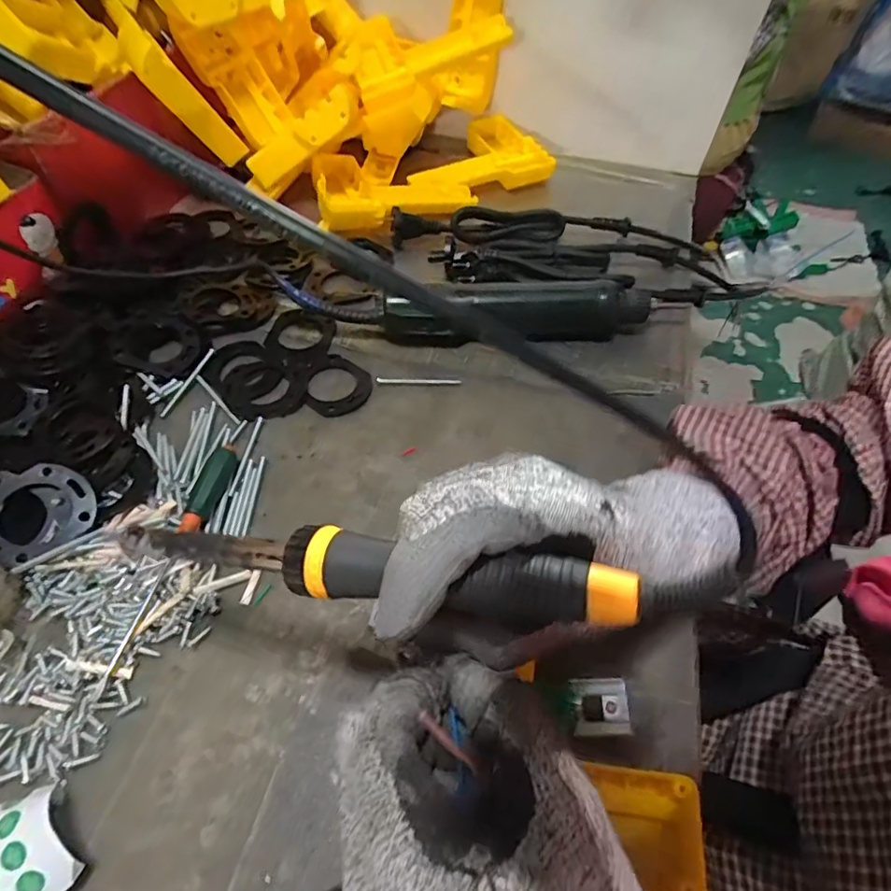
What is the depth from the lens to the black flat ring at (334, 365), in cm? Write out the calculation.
Opposite edges: (307, 386), (373, 386)
Actual size parallel to the image plane ≈ 4.8 cm
Apparent size = 373 - 307 = 66 px
Focal length ≈ 530 px
Distance from the camera = focal length · actual size / apparent size = 530 · 4.8 / 66 = 38.5 cm
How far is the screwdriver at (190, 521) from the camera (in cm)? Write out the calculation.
Opposite edges: (237, 463), (98, 691)
Actual size parallel to the image plane ≈ 15.4 cm
Apparent size = √((237 - 98)² + (691 - 463)²) = 267 px
Distance from the camera = focal length · actual size / apparent size = 530 · 15.4 / 267 = 30.6 cm
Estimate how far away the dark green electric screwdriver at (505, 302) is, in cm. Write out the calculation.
Opposite edges: (376, 315), (653, 310)
Actual size parallel to the image plane ≈ 22.3 cm
Apparent size = √((653 - 376)² + (315 - 310)²) = 277 px
Distance from the camera = focal length · actual size / apparent size = 530 · 22.3 / 277 = 42.7 cm
